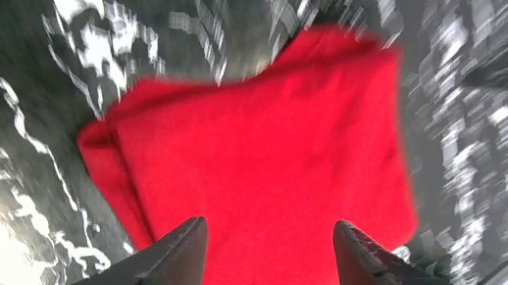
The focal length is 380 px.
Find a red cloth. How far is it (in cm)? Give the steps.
Location: (283, 153)
Endpoints: (136, 246), (398, 87)
Apparent size = sqrt((398 - 136)**2 + (246 - 87)**2) = 306 px
True size ~ 25.8 cm
Distance = focal length * true size / apparent size = 380 * 25.8 / 306 = 32.0 cm
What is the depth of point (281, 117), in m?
0.30
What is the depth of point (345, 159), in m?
0.33
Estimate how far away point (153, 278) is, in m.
0.09
